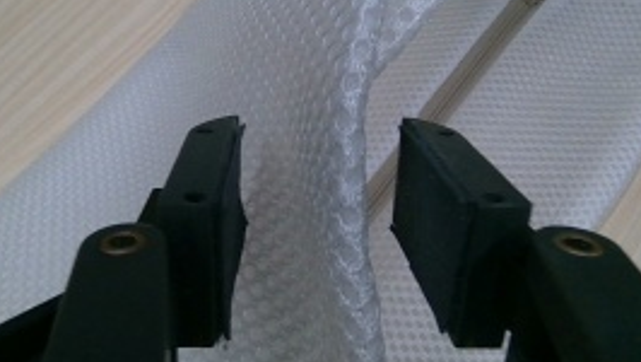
Say the depth of point column 396, row 355.
A: 721 mm
B: 198 mm
C: 378 mm
B

distance point column 495, row 228 and point column 172, row 27
A: 209 mm
B: 99 mm
A

Give me the range from the camera to point column 615, row 109.
A: 500 mm
B: 240 mm
C: 116 mm
B

Estimate how far point column 615, row 109 lies from point column 189, row 71 in the physical scene.
A: 27 mm
B: 189 mm
C: 51 mm
D: 98 mm
B

In this picture, how far from the camera is point column 100, row 187?
A: 209 mm
B: 101 mm
C: 49 mm
A

